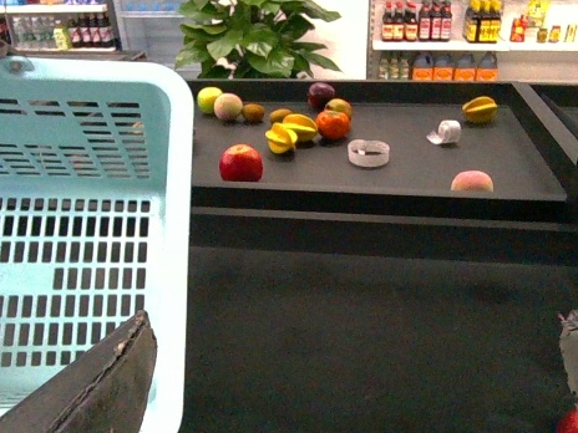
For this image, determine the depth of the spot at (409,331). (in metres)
~0.689 m.

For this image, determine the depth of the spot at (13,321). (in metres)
~0.485 m.

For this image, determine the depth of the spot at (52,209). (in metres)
~0.516 m.

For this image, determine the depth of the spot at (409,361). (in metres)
~0.643 m.

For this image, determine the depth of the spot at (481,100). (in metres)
~1.355 m.

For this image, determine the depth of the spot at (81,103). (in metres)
~0.379 m.

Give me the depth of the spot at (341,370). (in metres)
~0.638 m.

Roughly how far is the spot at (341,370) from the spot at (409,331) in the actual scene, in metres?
~0.118 m.

